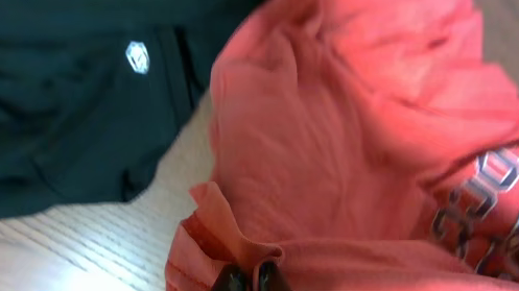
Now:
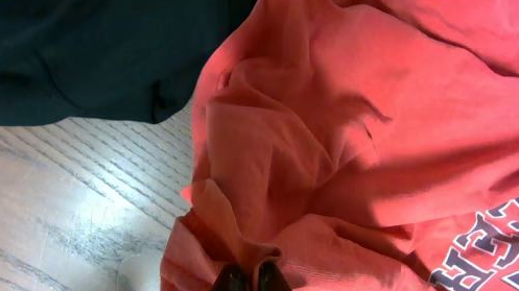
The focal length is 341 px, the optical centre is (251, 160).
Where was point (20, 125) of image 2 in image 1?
[14, 218]
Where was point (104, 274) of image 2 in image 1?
out of view
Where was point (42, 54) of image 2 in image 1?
[35, 160]
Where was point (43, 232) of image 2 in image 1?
out of view
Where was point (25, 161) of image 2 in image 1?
[18, 248]
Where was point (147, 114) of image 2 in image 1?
[119, 195]
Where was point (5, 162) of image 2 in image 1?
[1, 251]
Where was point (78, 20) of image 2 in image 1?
[64, 133]
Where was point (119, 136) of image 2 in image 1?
[97, 217]
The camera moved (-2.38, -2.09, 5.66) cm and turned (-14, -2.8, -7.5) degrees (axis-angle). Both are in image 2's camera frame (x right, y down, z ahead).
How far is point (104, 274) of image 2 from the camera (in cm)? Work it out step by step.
Match in image 1: out of view, so can't triangulate
Depth: about 23.8 cm
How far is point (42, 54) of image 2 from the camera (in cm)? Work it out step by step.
Match in image 1: (35, 160)
Lens distortion: small
With the camera's turn undone = (35, 160) rotated by (14, 2.8, 7.5) degrees = (57, 49)
Parallax in x = 57 - 42 = 15 px
Pixels from centre = 57 - 251 = -194 px
Depth = (focal length * move right - pixels from centre * move ahead) / parallax = (341 * (-2.38) - (-194) * 5.66) / 15 = (-811.58 - (-1098.04)) / 15 = 286.46 / 15 = 19.1 cm
